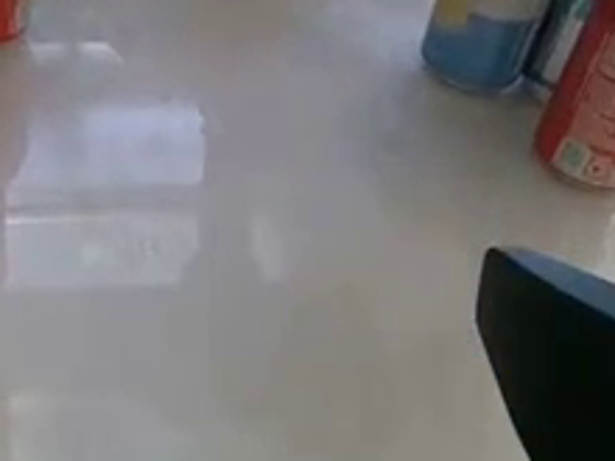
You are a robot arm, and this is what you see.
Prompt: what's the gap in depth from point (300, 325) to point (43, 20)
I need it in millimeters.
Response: 138

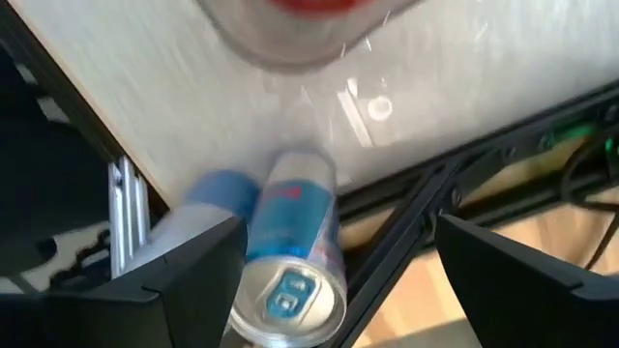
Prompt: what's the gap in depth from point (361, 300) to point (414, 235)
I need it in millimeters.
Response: 31

